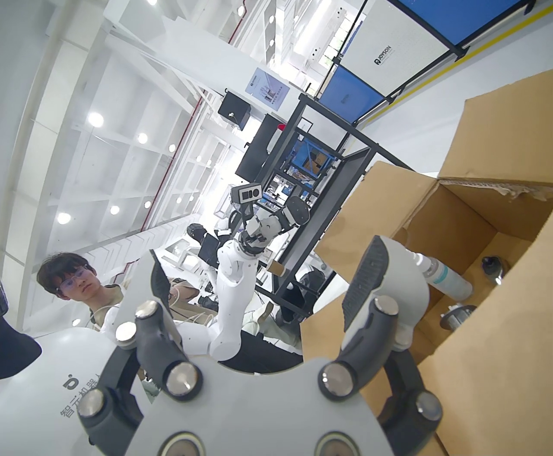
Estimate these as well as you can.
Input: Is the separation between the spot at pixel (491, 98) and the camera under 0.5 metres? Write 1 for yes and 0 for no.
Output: 1
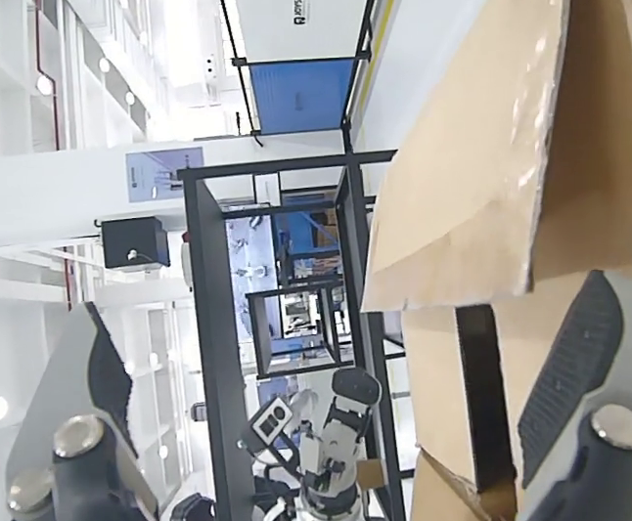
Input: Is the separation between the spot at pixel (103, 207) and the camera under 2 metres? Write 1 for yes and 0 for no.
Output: 0
